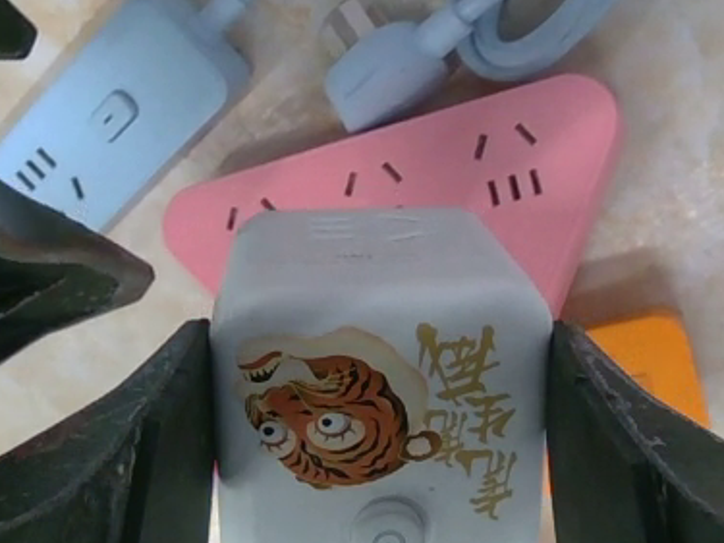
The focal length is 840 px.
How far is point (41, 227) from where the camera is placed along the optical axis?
165 mm

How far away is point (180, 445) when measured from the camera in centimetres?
10.8

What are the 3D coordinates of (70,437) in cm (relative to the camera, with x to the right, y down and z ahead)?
(-3.2, 1.8, 9.5)

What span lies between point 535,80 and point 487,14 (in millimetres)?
29

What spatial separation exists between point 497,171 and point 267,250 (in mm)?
110

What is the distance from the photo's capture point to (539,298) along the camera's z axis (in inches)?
5.30

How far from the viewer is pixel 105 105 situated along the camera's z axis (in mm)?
268

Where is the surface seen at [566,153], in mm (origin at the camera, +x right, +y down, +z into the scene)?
(59, -34, 235)

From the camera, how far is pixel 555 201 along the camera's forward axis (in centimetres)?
23.6

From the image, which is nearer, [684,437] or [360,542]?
[684,437]

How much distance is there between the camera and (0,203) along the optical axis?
0.506ft

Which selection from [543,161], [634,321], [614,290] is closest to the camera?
[543,161]

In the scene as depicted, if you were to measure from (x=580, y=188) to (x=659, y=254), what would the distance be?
61 millimetres

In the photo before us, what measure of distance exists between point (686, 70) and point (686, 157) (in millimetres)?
28

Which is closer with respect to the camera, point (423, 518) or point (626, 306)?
point (423, 518)

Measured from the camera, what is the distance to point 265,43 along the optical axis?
278 mm

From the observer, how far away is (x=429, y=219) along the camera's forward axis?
0.165m

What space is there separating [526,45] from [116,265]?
0.125 meters

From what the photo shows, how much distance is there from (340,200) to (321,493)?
13.2 cm

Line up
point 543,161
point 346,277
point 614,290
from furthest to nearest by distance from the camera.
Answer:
point 614,290 → point 543,161 → point 346,277

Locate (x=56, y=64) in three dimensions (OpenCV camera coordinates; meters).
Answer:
(-0.108, -0.074, 0.299)

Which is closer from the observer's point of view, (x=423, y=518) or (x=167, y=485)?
(x=167, y=485)

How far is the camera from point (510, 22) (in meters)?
0.255
